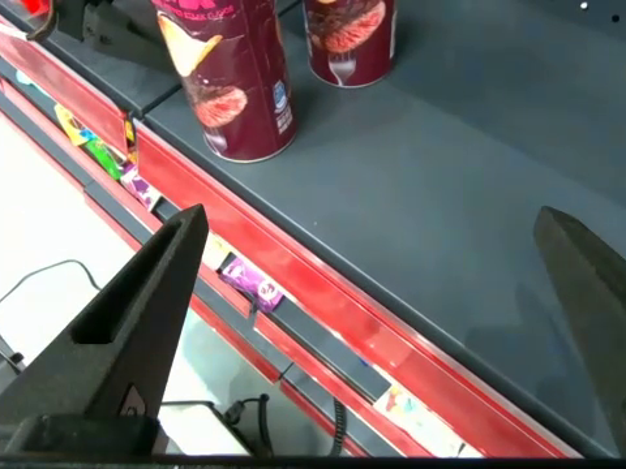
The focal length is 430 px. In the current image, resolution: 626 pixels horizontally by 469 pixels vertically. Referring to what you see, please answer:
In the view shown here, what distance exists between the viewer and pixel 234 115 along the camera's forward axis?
0.811 feet

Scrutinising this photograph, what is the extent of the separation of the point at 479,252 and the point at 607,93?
0.171m

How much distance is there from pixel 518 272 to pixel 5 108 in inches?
69.61

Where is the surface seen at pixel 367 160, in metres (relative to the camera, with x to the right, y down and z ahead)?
(0.037, -0.048, 0.284)

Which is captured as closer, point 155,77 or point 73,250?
point 155,77

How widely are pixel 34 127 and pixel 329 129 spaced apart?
1.534 m

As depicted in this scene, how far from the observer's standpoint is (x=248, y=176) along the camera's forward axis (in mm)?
284

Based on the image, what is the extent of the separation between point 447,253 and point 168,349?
0.183 m

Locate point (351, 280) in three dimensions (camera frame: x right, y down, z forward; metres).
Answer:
(0.023, 0.027, 0.245)

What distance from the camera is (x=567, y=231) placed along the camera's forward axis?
0.339 feet

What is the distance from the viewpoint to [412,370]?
0.742 feet

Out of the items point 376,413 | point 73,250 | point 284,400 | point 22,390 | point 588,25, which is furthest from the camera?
point 73,250

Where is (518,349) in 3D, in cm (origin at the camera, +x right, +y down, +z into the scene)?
(10.5, 5.9, 21.4)

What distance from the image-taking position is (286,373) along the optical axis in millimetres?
1023

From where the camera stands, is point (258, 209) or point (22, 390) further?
point (258, 209)

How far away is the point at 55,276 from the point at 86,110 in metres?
1.152

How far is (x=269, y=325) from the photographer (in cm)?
67.9

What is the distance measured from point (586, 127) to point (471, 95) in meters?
0.080

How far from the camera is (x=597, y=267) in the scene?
9.2 cm

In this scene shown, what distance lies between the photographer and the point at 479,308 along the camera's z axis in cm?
22.6

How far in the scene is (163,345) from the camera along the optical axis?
97 millimetres

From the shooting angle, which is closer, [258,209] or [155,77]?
[258,209]

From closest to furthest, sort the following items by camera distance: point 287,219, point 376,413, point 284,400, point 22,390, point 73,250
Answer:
point 22,390 → point 287,219 → point 376,413 → point 284,400 → point 73,250
